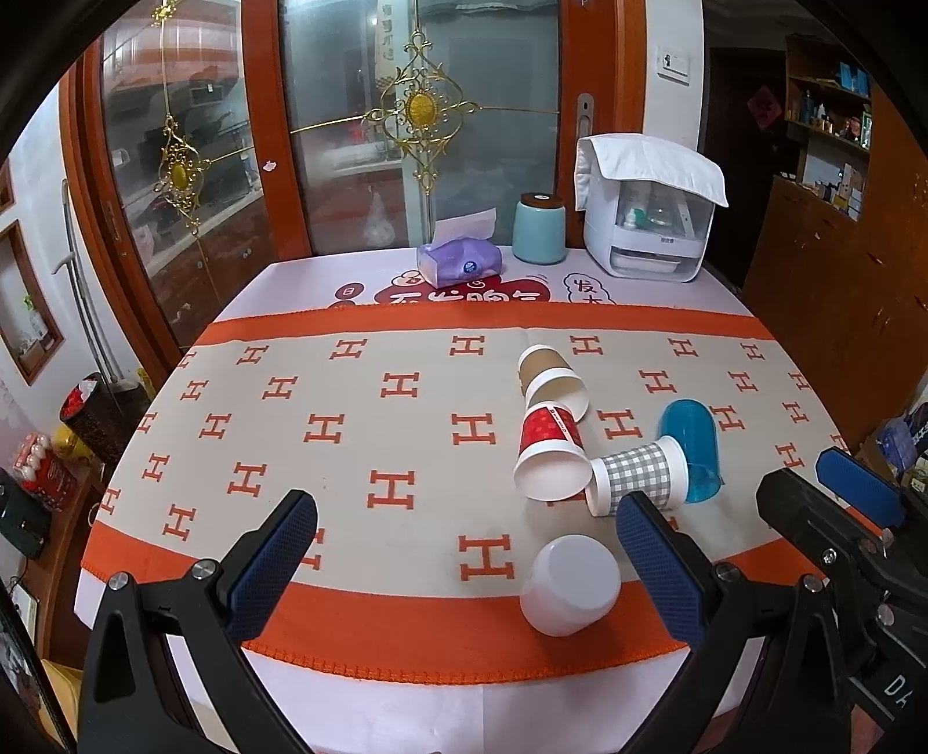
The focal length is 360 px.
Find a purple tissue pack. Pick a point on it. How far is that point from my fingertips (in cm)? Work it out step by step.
Where the fingertips would meet: pixel (461, 486), depth ≈ 13.1 cm
Purple tissue pack: pixel (462, 260), depth ≈ 60.3 cm
Ahead = object depth − fingertip depth = 60.3 − 13.1 = 47.2 cm
Right of the fingertips ≈ 0.1 cm
Down from the fingertips ≈ -27.0 cm
Total distance = √(ahead² + right² + down²) = √(47.2² + 0.1² + (-27.0)²) = 54.4 cm
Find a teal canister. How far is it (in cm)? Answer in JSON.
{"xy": [539, 213], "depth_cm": 61.0}
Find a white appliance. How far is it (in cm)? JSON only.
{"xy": [649, 195], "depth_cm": 54.0}
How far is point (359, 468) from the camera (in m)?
0.356
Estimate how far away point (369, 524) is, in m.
0.311
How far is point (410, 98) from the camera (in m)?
0.549
